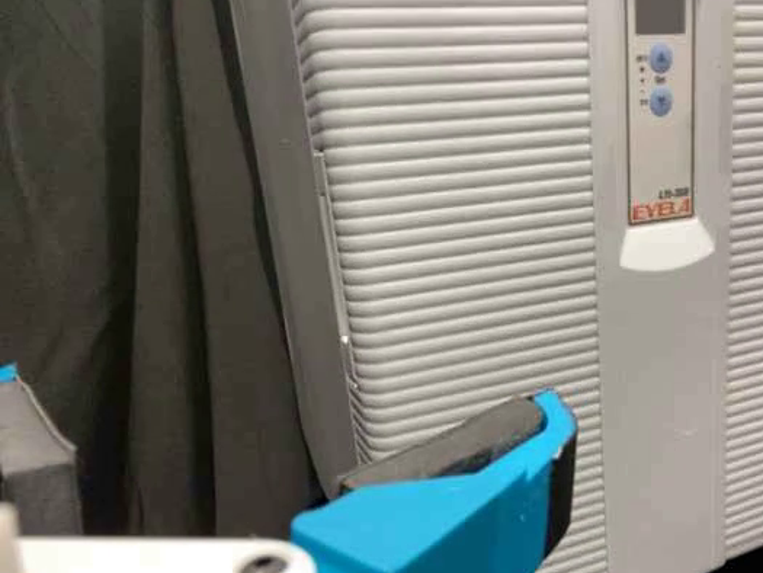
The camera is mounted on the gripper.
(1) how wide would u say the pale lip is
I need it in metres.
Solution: 0.022 m
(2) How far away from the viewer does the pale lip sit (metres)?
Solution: 0.308 m
